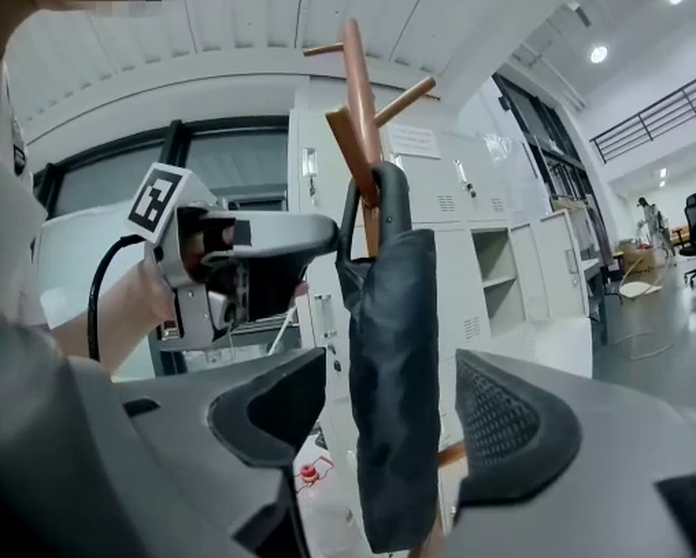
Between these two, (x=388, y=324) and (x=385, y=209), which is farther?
(x=385, y=209)

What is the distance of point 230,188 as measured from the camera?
3.872ft

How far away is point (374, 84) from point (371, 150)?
5.337 ft

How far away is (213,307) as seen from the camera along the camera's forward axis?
160 millimetres

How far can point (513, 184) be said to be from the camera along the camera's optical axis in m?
0.761

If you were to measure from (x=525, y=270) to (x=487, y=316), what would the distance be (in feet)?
0.944

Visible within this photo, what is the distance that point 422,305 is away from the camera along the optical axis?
124 millimetres

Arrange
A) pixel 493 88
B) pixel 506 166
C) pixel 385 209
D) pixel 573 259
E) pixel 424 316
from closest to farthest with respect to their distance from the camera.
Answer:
pixel 424 316
pixel 385 209
pixel 573 259
pixel 506 166
pixel 493 88

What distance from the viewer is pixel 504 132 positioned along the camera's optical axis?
1.398 meters

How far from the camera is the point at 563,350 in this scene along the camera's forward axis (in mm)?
641

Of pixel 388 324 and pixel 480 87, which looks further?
pixel 480 87

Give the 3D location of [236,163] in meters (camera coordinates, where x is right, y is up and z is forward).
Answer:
(-0.873, 0.828, 1.352)

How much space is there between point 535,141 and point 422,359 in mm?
3750

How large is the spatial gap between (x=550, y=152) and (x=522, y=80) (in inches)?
76.15

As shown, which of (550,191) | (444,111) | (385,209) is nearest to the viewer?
(385,209)

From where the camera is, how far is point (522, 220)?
2.432ft

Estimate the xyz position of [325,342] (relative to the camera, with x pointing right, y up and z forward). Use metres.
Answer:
(-0.059, -0.159, 0.525)

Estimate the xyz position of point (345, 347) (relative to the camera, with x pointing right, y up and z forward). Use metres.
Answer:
(-0.008, -0.175, 0.529)

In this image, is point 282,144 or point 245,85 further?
point 282,144

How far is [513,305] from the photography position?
0.778 meters

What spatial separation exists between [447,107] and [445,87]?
18.5 cm

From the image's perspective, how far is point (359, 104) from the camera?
20.0 cm

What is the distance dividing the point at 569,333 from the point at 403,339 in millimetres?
1175
